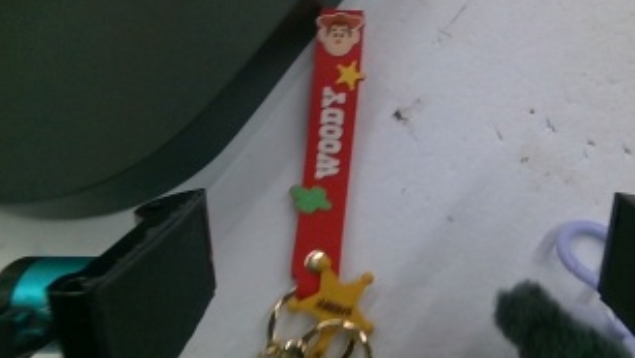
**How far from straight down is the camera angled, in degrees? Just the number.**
16

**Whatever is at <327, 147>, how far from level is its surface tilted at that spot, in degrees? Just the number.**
10

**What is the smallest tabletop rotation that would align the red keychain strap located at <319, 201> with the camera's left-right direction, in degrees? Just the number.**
82

